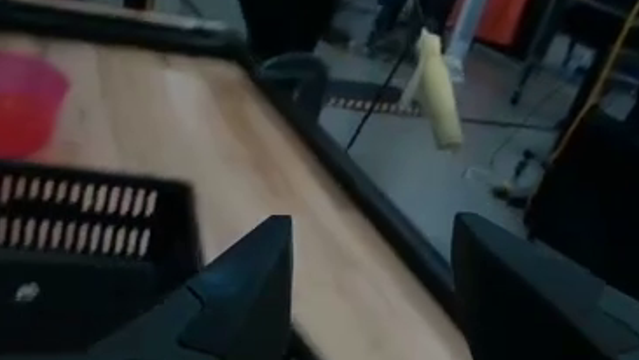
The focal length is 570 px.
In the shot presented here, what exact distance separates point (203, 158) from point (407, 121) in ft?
8.981

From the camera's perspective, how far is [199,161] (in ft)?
1.554

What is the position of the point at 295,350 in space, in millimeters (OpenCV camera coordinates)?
(-10, 71, 243)

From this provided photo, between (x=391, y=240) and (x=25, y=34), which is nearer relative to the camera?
(x=391, y=240)

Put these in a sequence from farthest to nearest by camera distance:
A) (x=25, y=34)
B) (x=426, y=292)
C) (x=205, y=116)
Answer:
(x=25, y=34)
(x=205, y=116)
(x=426, y=292)

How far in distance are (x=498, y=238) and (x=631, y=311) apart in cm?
2.7

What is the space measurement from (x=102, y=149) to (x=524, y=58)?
3.782 metres

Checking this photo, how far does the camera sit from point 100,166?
16.57 inches

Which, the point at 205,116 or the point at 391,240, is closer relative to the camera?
the point at 391,240

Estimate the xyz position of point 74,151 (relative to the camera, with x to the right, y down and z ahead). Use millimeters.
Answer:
(-187, -22, 430)

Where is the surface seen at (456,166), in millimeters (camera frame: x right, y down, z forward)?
(662, -67, 2755)

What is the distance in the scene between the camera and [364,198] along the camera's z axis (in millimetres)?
473

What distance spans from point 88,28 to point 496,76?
160.30 inches

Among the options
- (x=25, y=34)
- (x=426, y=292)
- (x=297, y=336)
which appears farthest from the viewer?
(x=25, y=34)

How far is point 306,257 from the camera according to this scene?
1.292 ft

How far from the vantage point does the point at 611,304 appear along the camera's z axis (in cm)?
7.1

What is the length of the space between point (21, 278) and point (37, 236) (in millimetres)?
29

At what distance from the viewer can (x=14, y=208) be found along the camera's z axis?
1.013 ft

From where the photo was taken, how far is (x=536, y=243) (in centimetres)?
226.9

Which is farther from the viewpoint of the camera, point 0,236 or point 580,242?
point 580,242

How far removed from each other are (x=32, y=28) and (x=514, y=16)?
11.884ft

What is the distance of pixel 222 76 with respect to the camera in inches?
26.69

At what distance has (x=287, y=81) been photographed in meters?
0.673
